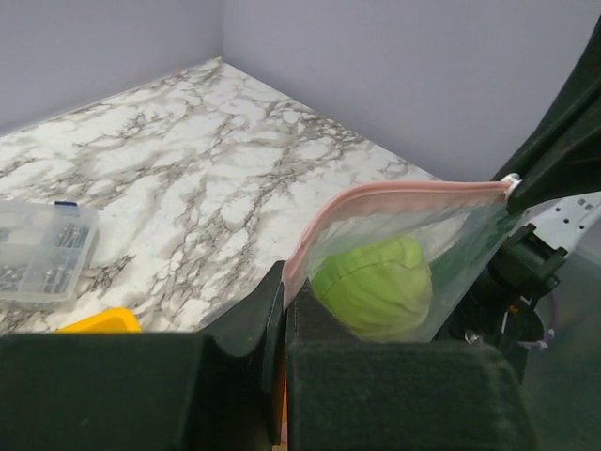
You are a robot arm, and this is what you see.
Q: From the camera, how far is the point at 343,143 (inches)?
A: 31.8
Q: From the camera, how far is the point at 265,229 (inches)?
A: 23.1
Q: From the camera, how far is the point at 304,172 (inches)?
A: 27.8
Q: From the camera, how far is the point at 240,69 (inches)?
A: 37.6
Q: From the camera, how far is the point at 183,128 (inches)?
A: 28.0
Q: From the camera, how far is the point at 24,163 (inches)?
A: 22.1
